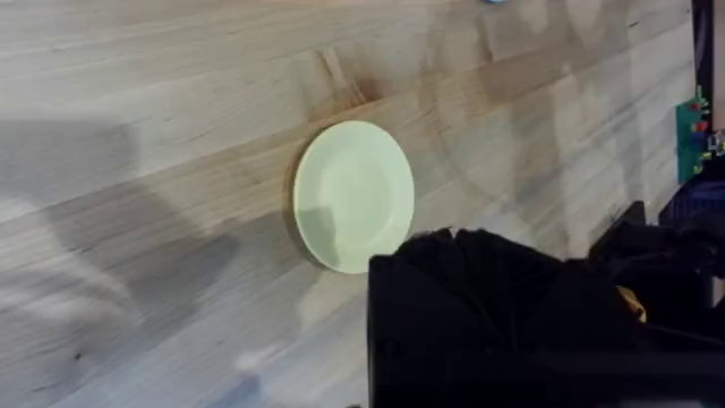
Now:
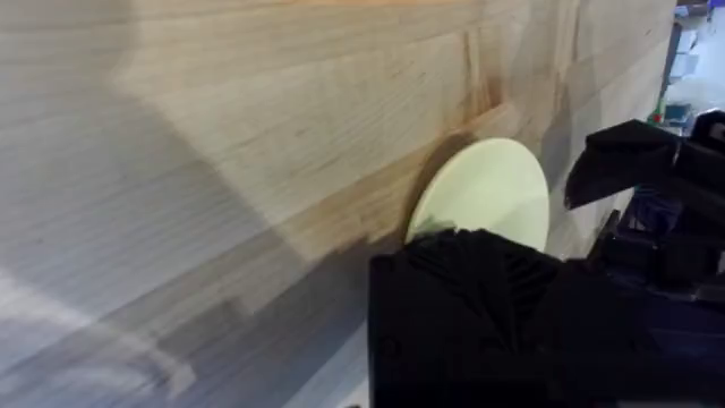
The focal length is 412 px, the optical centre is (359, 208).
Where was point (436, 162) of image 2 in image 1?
[307, 141]
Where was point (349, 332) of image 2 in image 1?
[235, 253]
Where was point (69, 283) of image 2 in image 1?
[28, 188]
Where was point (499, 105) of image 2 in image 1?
[377, 100]
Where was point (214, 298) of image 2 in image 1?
[115, 209]
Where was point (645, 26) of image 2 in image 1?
[622, 20]
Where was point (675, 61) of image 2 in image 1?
out of view
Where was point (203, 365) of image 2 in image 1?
[111, 247]
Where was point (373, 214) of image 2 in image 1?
[243, 173]
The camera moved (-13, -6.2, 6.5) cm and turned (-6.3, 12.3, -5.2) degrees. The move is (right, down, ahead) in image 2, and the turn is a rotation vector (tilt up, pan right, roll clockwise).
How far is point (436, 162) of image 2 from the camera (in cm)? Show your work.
Same point in image 1: (307, 141)
Lens distortion: small
Without the rotation = (307, 141) rotated by (6.3, -12.3, 5.2) degrees = (220, 80)
Disparity in x = 220 - 436 = -216 px
Pixels from centre = 220 - 359 = -139 px
Depth = (focal length * move right - pixels from centre * move ahead) / disparity = (412 * (-13) - (-139) * 6.5) / (-216) = (-5356 - (-903.5)) / (-216) = -4452.5 / (-216) = 20.6 cm
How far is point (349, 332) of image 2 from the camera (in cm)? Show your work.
Same point in image 1: (235, 253)
Lens distortion: small
Without the rotation = (235, 253) rotated by (6.3, -12.3, 5.2) degrees = (129, 193)
Disparity in x = 129 - 349 = -220 px
Pixels from centre = 129 - 359 = -230 px
Depth = (focal length * move right - pixels from centre * move ahead) / disparity = (412 * (-13) - (-230) * 6.5) / (-220) = (-5356 - (-1495)) / (-220) = -3861 / (-220) = 17.6 cm
